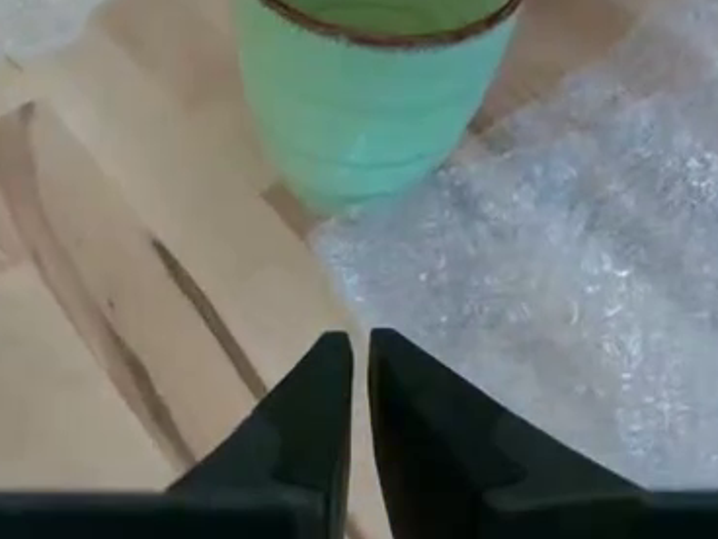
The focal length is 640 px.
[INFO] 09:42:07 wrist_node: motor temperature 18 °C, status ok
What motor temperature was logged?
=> 18 °C
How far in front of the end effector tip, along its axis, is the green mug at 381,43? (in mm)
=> Still 64 millimetres.
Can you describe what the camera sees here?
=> A light green cup with a brown rim stands on a wooden surface, next to a sheet of clear, crinkled material that looks like bubble wrap. The dark fingers of a gripper reach in from the bottom edge. A bit more of the clear material shows in the top left corner.
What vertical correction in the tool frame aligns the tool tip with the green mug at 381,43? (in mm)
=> Target offset 49 millimetres up.
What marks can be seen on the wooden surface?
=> The pale wood has darker brown streaks running through it.
